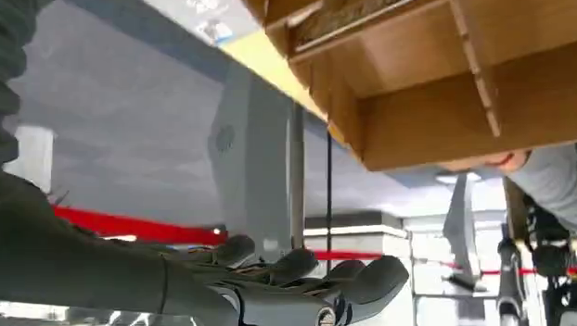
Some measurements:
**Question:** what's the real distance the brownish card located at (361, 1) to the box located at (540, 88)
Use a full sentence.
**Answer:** A straight line from the brownish card located at (361, 1) to the box located at (540, 88) would be 5.7 in long.

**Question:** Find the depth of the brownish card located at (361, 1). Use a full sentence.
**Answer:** The distance from the camera to the brownish card located at (361, 1) is 7.1 in.

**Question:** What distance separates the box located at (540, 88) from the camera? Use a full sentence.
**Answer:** Seen from the camera, the box located at (540, 88) lies at a depth of 9.9 in.

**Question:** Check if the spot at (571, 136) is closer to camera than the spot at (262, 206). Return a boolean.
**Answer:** True

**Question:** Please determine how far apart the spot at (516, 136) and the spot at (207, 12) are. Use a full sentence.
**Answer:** A straight line from the spot at (516, 136) to the spot at (207, 12) would be 9.0 in long.

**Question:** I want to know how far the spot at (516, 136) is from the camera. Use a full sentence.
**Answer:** The distance between the camera and the spot at (516, 136) comes out to 9.9 in.

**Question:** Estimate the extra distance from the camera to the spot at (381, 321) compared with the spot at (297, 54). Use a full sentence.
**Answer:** The difference in camera distance, the spot at (381, 321) minus the spot at (297, 54), is 209.3 in.

